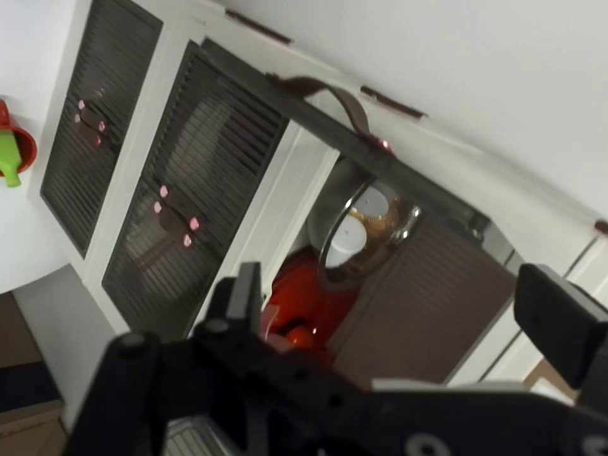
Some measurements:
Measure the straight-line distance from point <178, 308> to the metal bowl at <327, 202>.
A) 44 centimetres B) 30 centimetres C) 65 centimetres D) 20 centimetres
B
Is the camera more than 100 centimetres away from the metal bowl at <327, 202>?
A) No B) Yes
A
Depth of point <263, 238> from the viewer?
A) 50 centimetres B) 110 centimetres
A
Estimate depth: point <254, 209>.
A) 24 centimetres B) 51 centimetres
B
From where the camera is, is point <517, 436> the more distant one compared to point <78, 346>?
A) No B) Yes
A
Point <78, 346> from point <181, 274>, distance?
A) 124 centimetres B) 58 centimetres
A
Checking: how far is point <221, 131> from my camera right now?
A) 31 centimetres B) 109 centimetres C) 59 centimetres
C
